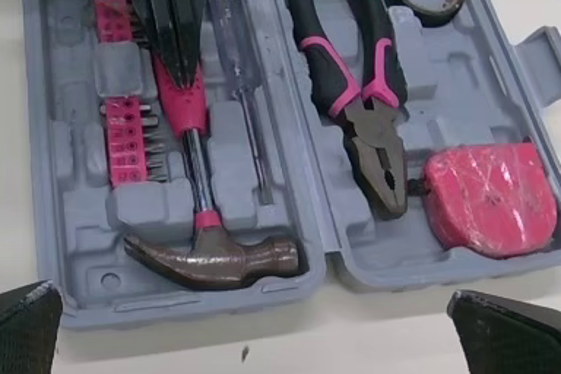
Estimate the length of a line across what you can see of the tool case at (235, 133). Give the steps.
Real size ≈ 24.4 cm
Edges: (30, 144), (541, 117)
Size in pixels = √((541 - 30)² + (144 - 117)²) = 512 px
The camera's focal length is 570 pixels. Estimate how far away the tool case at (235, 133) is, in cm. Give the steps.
Distance = focal length × real size / size in pixels = 570 × 24.4 / 512 = 27.2 cm
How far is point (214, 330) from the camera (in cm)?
25.2
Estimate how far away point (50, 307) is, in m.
0.095
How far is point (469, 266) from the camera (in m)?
0.251
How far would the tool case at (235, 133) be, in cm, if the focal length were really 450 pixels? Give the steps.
Distance = focal length × real size / size in pixels = 450 × 24.4 / 512 = 21.4 cm
